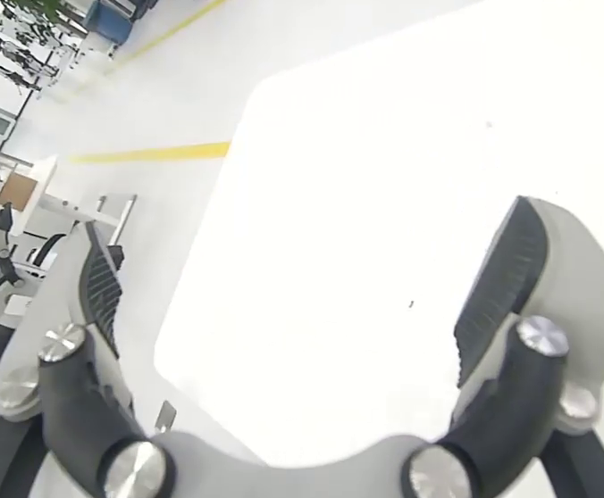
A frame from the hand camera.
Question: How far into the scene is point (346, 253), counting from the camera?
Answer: 49cm

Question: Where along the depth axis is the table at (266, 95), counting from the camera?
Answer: 75cm

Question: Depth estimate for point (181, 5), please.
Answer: 382cm

